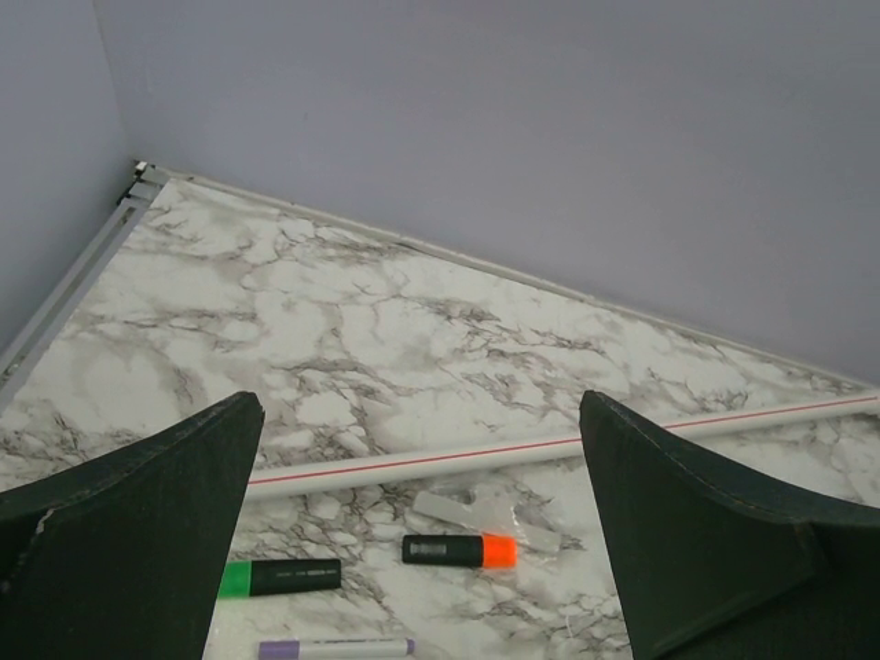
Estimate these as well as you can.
<question>What depth does the camera see the orange-capped marker seen at x=458, y=550 at, in cm? A rough figure will do.</question>
<answer>48 cm</answer>
<question>Sideways adjustment for the orange-capped marker seen at x=458, y=550, in cm? A rough figure will do.</question>
<answer>right 2 cm</answer>
<question>Estimate how much forward motion is left before the fingertips draw level with the green-capped marker seen at x=279, y=578. Report lengths in cm. A rough figure will do.</question>
<answer>5 cm</answer>
<question>Does the end effector need a leftward or rightward shift to align with the green-capped marker seen at x=279, y=578?</question>
<answer>left</answer>
